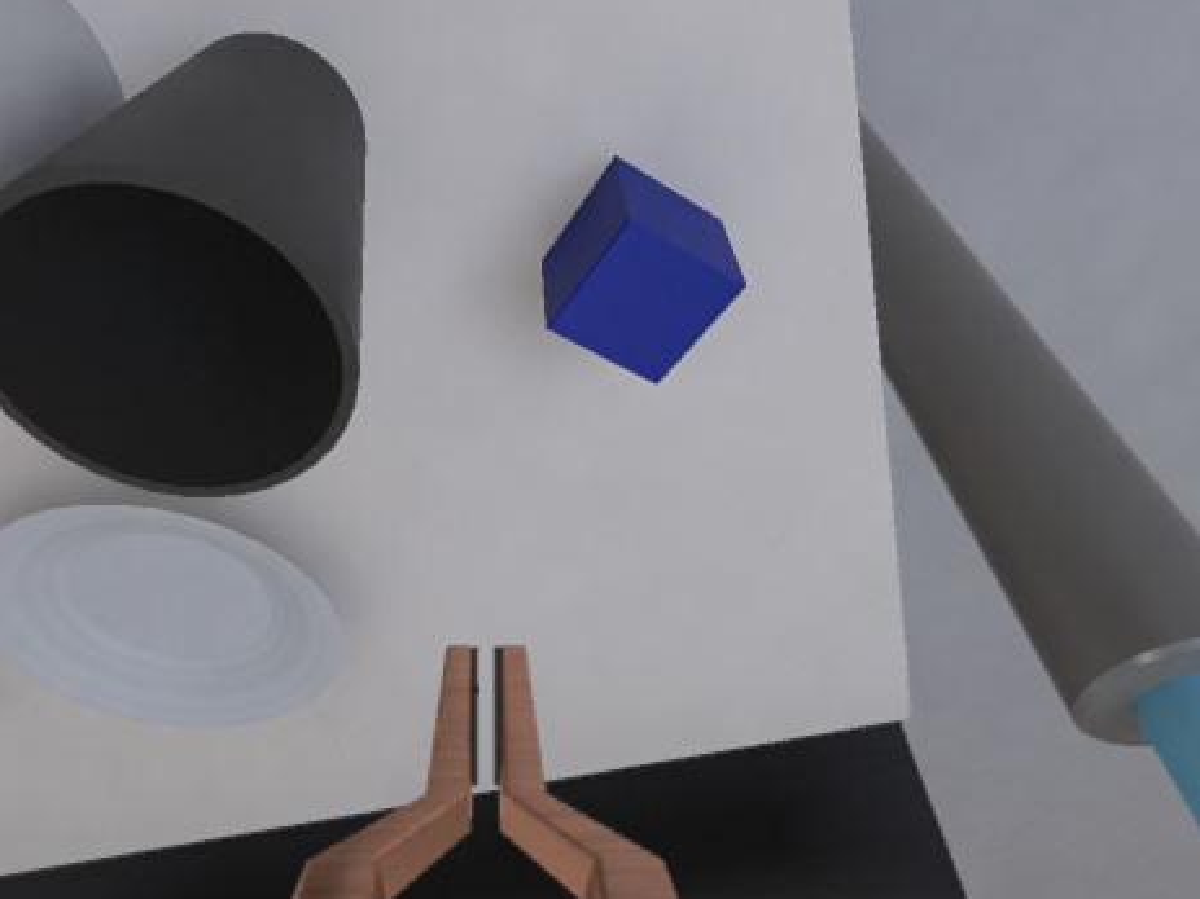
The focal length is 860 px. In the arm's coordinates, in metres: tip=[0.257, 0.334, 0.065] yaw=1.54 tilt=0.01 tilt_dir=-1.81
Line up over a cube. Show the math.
Cube: at (638, 273)
Going straight down, the gripper lands at: (494, 210)
Error right in the picture: about 0.038 m
Error up in the picture: about 0.002 m
Picture right, in the arm's axes = (cos(yaw), sin(yaw)) = (cos(1.54), sin(1.54)) = (0.031, 1.000)
Picture up, in the arm's axes = (-sin(yaw), cos(yaw)) = (-1.000, 0.031)
Move = error right * picture right + error up * picture up = 0.038 * (0.031, 1.000) + 0.002 * (-1.000, 0.031) = (-0.001, 0.038) m
Target = tip + move = (0.257, 0.334) + (-0.001, 0.038) = (0.256, 0.372) m
Length of the move = sqrt((-0.001)^2 + 0.038^2) = 0.038 m
Already lined up (within 0.02 m)? 0.038 >= 0.02, so no
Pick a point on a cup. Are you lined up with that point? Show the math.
Cup: at (177, 288)
Going straight down, the gripper lands at: (494, 210)
Error right in the picture: about -0.079 m
Error up in the picture: about 0.002 m
Picture right, in the arm's axes = (cos(yaw), sin(yaw)) = (cos(1.54), sin(1.54)) = (0.031, 1.000)
Picture up, in the arm's axes = (-sin(yaw), cos(yaw)) = (-1.000, 0.031)
Move = error right * picture right + error up * picture up = -0.079 * (0.031, 1.000) + 0.002 * (-1.000, 0.031) = (-0.004, -0.079) m
Target = tip + move = (0.257, 0.334) + (-0.004, -0.079) = (0.253, 0.255) m
Length of the move = sqrt((-0.004)^2 + (-0.079)^2) = 0.079 m
Lined up (within 0.02 m)? 0.079 >= 0.02, so no
